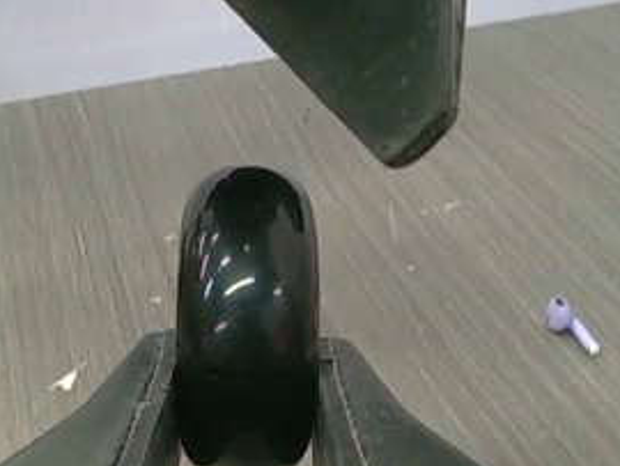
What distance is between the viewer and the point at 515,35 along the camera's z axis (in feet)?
2.427

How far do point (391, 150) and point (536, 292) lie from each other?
0.352 meters

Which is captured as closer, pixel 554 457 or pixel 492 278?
pixel 554 457

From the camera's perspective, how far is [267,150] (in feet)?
1.951

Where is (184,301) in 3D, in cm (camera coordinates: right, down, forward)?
(-1.7, 1.0, 12.5)

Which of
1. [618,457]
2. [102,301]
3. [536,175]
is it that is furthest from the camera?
[536,175]

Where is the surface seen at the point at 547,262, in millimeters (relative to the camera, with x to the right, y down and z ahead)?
(126, 16, 489)

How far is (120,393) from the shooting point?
0.113 m

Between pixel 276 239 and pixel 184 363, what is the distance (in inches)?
0.84

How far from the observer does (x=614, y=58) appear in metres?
0.700

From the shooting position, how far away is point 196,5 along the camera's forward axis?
28.81 inches

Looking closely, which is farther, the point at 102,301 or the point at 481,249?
the point at 481,249

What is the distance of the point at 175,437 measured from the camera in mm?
128

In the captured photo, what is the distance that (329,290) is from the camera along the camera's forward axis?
0.471 metres

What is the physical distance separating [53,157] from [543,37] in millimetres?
397

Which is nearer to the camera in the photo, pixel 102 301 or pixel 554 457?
pixel 554 457

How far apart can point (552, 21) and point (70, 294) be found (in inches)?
18.98

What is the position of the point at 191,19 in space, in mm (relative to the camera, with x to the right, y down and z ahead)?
(-97, -175, 739)

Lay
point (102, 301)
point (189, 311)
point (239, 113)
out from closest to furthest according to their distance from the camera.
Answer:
point (189, 311) < point (102, 301) < point (239, 113)

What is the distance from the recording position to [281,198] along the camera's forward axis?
133mm

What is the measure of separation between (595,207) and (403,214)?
0.111m

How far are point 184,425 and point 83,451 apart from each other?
33 mm

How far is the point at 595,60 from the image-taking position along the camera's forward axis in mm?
697
